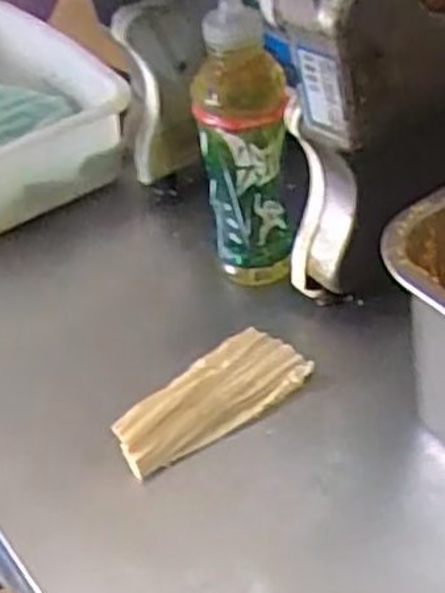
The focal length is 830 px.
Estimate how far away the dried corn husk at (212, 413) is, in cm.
58.1
